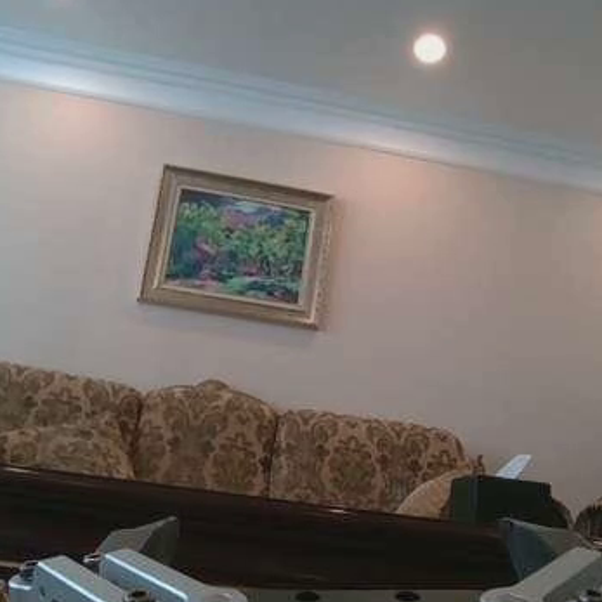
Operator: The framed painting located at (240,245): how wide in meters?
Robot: 0.82 m
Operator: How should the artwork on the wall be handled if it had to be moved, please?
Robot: hold the frame, avoid the painted surface
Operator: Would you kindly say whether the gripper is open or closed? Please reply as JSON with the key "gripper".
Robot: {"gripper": "open"}
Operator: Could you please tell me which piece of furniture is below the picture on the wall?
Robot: the patterned sofa
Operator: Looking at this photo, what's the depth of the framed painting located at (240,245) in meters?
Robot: 3.17 m
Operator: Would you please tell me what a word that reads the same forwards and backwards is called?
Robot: a palindrome
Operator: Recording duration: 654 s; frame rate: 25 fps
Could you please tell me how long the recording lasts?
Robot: 654 s
